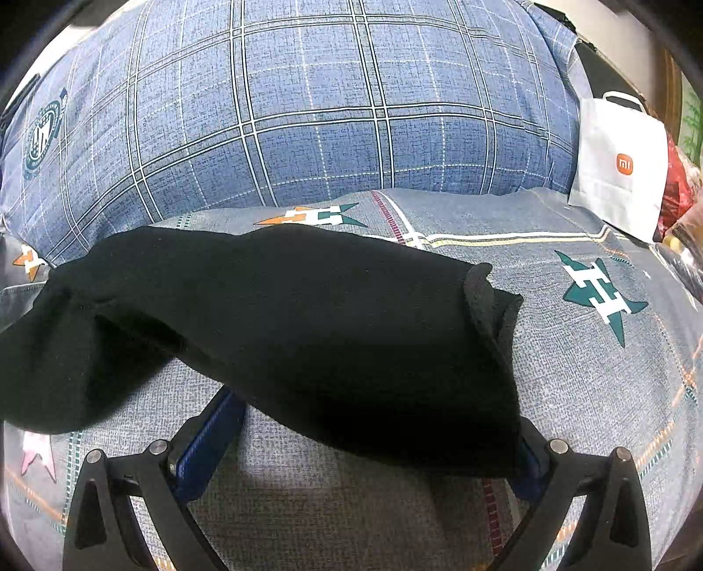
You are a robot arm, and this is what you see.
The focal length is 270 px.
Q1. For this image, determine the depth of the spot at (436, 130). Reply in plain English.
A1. The range from the camera to the spot at (436, 130) is 27.8 cm.

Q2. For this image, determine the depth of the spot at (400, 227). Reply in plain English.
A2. The range from the camera to the spot at (400, 227) is 20.9 cm.

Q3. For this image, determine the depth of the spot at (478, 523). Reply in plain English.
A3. The range from the camera to the spot at (478, 523) is 7.2 cm.

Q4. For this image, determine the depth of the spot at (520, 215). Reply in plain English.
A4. The range from the camera to the spot at (520, 215) is 24.3 cm.

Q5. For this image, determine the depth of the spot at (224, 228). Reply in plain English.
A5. The range from the camera to the spot at (224, 228) is 24.4 cm.

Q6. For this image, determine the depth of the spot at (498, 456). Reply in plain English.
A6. The range from the camera to the spot at (498, 456) is 6.9 cm.

